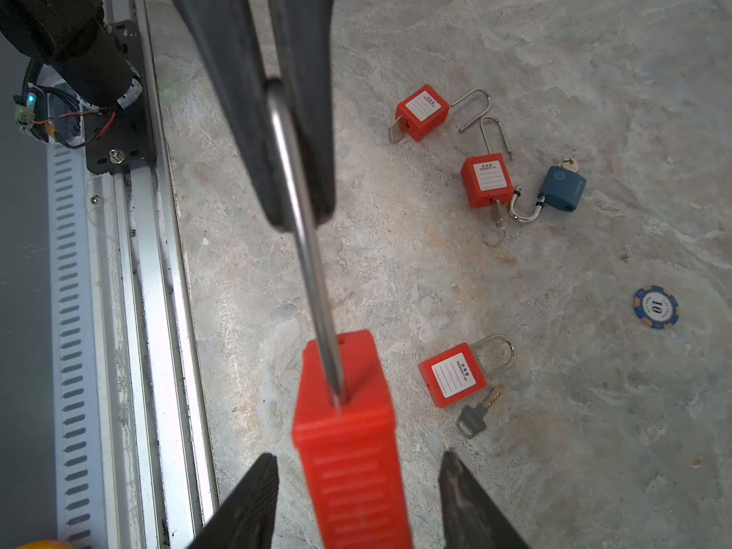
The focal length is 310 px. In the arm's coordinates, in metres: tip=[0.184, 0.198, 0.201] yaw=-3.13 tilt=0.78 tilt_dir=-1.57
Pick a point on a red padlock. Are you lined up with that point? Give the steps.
Red padlock: pixel (355, 494)
Going straight down, the gripper lands at: (346, 472)
Offset right in the image ~ 0.002 m
Offset up in the image ~ 0.003 m
Image right, in the arm's axes = (cos(yaw), sin(yaw)) = (cos(-3.13), sin(-3.13)) = (-1.000, -0.012)
Image up, in the arm's axes = (-sin(yaw), cos(yaw)) = (0.012, -1.000)
Move = offset right * image right + offset up * image up = 0.002 * (-1.000, -0.012) + 0.003 * (0.012, -1.000) = (-0.002, -0.003) m
Target = tip + move = (0.184, 0.198) + (-0.002, -0.003) = (0.182, 0.195) m
Distance to move = sqrt((-0.002)**2 + (-0.003)**2) = 0.004 m
Lined up (within 0.02 m)? 0.004 < 0.02, so yes
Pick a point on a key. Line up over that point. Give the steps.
Key: pixel (474, 417)
Going straight down, the gripper lands at: (346, 472)
Offset right in the image ~ 0.115 m
Offset up in the image ~ 0.006 m
Image right, in the arm's axes = (cos(yaw), sin(yaw)) = (cos(-3.13), sin(-3.13)) = (-1.000, -0.012)
Image up, in the arm's axes = (-sin(yaw), cos(yaw)) = (0.012, -1.000)
Move = offset right * image right + offset up * image up = 0.115 * (-1.000, -0.012) + 0.006 * (0.012, -1.000) = (-0.115, -0.007) m
Target = tip + move = (0.184, 0.198) + (-0.115, -0.007) = (0.069, 0.191) m
Distance to move = sqrt((-0.115)**2 + (-0.007)**2) = 0.115 m
Lined up before moving (within 0.02 m)? 0.115 >= 0.02, so no
